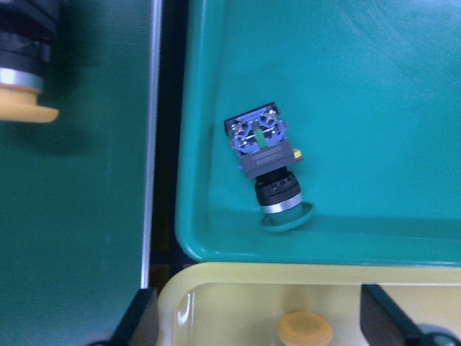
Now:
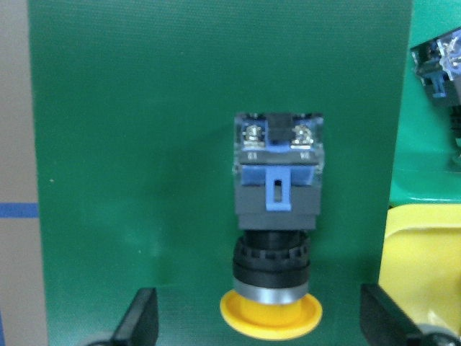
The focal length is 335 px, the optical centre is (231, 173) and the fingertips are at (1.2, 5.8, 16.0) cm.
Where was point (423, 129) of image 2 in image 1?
[241, 191]
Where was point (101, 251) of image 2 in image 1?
out of view
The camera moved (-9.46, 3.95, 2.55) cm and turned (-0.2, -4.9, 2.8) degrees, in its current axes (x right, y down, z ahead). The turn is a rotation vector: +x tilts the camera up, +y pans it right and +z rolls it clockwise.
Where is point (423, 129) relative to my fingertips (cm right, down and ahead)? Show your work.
In image 1: (241, 191)
Lens distortion: small
Without the rotation = (241, 191) rotated by (0.2, 4.9, -2.8) degrees = (271, 189)
Disparity in x = 271 - 423 = -152 px
Pixels from centre = 271 - 231 = 40 px
Depth = (focal length × move right - pixels from centre × move ahead) / disparity = (335 × (-9.46) - 40 × 2.55) / (-152) = (-3169.1 - 102) / (-152) = -3271.1 / (-152) = 21.5 cm
Right of the camera = (x - centre x) × depth / focal length = (423 - 231) × 21.5 / 335 = 12.3 cm
Down from the camera = (y - centre y) × depth / focal length = (129 - 173) × 21.5 / 335 = -2.8 cm
Offset = (right, down, depth) - fingertips = (12.3, -2.8, 21.5) - (1.2, 5.8, 16.0) = (11.1, -8.6, 5.5) cm
Between the fingers? no
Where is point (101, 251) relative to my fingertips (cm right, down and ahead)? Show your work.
In image 1: out of view, so can't triangulate
Depth by eye ≈ 14.5 cm
Right of the camera = (x - centre x) × depth / focal length = (101 - 231) × 14.5 / 335 = -5.6 cm
Down from the camera = (y - centre y) × depth / focal length = (251 - 173) × 14.5 / 335 = 3.4 cm
Offset = (right, down, depth) - fingertips = (-5.6, 3.4, 14.5) - (1.2, 5.8, 16.0) = (-6.8, -2.4, -1.5) cm
Between the fingers? no
